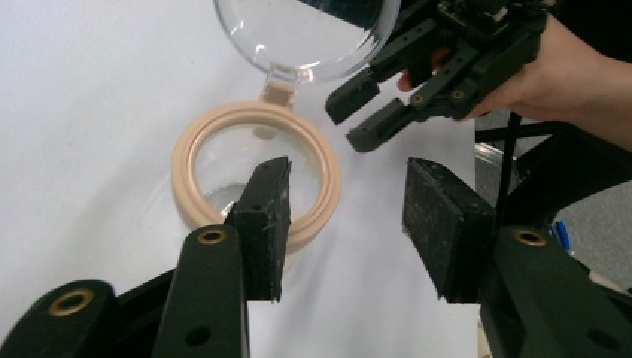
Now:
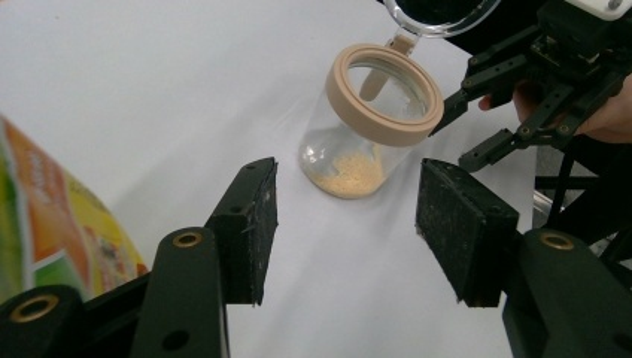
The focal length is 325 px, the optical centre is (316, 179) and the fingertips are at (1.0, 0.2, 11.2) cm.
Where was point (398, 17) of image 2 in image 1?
[262, 60]
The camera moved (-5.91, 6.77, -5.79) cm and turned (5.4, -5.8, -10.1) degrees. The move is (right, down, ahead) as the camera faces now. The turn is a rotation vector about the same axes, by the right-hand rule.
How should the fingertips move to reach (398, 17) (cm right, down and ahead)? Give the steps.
Same point in image 1: (262, 60)
Lens distortion: small
Corrected for the turn = (262, 60) rotated by (-5.4, 5.8, 10.1) degrees = (314, 90)
Shift in x = 314 − 398 = -84 px
Pixels from centre = 314 − 316 = -2 px
Depth = (focal length × move right − pixels from centre × move ahead) ÷ shift = (325 × (-5.91) − (-2) × (-5.79)) ÷ (-84) = (-1920.75 − 11.58) ÷ (-84) = -1932.33 ÷ (-84) = 23.0 cm
Right of the camera ≈ 5.9 cm
Down from the camera ≈ -11.6 cm
From the fingertips = (right, down, depth) − fingertips = (5.9, -11.6, 23.0) − (1.0, 0.2, 11.2) = (4.9, -11.8, 11.8) cm
Between the fingers? no
